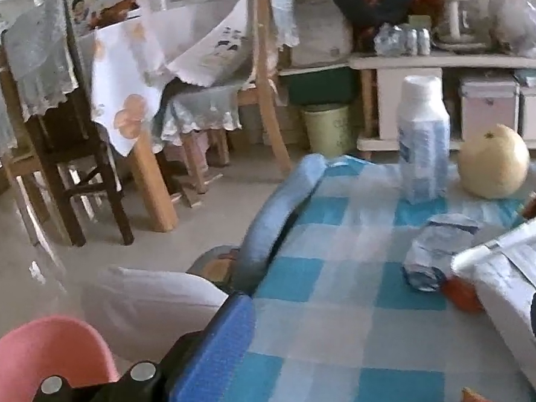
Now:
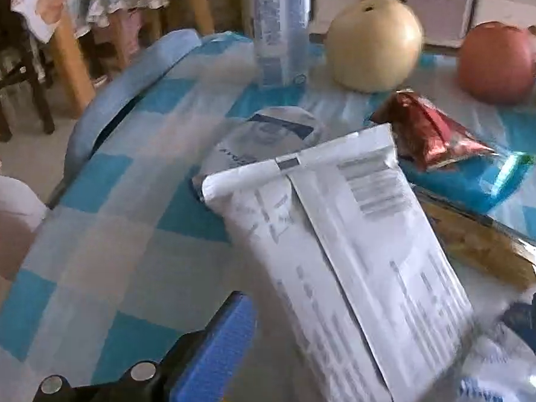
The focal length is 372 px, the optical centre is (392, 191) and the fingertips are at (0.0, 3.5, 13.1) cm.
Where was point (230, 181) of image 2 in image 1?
[470, 258]
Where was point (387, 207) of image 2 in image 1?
out of view
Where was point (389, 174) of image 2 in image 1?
out of view
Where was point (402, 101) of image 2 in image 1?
out of view
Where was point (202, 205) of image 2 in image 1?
[412, 286]
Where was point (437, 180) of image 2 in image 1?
out of view
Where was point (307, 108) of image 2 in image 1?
[456, 214]
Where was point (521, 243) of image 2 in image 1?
out of view
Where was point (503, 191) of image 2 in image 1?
out of view
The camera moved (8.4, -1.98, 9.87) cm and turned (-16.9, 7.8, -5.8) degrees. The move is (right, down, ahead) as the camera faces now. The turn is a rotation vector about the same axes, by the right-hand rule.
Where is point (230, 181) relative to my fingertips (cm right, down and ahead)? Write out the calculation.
Match in image 1: (470, 258)
Lens distortion: too large to triangulate
Estimated depth ≈ 14.6 cm
Right of the camera ≈ -6.8 cm
Down from the camera ≈ -0.4 cm
From the fingertips = (right, down, depth) - fingertips = (-6.8, -0.4, 14.6) - (0.0, 3.5, 13.1) = (-6.8, -3.9, 1.5) cm
If I closed now, would that point be between the fingertips? no
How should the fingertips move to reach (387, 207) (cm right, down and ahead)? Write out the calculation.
Match in image 1: out of view, so can't triangulate
Estimated depth ≈ 15.9 cm
Right of the camera = (x - centre x) · depth / focal length = (387 - 392) · 15.9 / 372 = -0.2 cm
Down from the camera = (y - centre y) · depth / focal length = (207 - 191) · 15.9 / 372 = 0.7 cm
From the fingertips = (right, down, depth) - fingertips = (-0.2, 0.7, 15.9) - (0.0, 3.5, 13.1) = (-0.2, -2.8, 2.8) cm
If I closed now, would that point be between the fingertips? no
